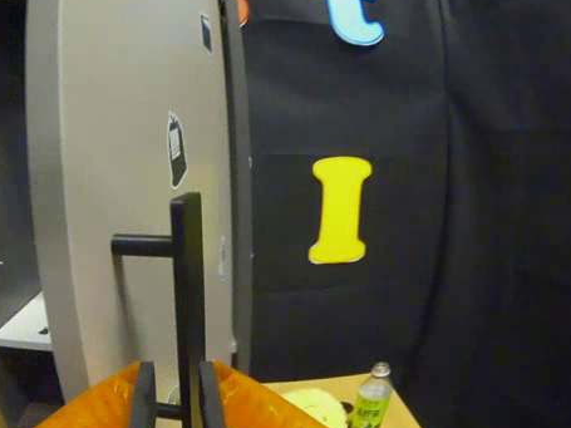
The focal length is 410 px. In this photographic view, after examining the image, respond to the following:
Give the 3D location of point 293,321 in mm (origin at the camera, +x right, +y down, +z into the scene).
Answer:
(31, 326, 1062)

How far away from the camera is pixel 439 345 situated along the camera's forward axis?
1.13 m

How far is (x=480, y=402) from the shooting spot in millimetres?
968

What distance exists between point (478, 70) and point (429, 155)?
0.30 metres

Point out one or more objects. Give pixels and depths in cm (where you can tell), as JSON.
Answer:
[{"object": "grey cabinet door", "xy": [117, 99]}, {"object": "pale shelf", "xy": [23, 329], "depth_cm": 48.7}, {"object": "green bottle", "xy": [372, 402], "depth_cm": 62.9}, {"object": "black door handle", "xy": [187, 286]}]

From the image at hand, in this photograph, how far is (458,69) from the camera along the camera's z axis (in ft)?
3.37

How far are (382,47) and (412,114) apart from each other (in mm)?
215

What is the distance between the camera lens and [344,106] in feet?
3.22

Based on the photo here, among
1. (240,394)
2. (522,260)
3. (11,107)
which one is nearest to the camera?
(240,394)

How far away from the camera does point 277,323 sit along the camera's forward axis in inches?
41.42

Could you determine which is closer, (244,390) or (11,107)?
(244,390)

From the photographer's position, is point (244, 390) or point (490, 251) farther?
point (490, 251)

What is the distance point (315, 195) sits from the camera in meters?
1.01

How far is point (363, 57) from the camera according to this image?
97.3cm

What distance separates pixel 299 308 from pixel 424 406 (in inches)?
24.32

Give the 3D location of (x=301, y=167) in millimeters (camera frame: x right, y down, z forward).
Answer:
(42, -126, 984)

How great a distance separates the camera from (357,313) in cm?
110.2

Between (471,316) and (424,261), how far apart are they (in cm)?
23.4
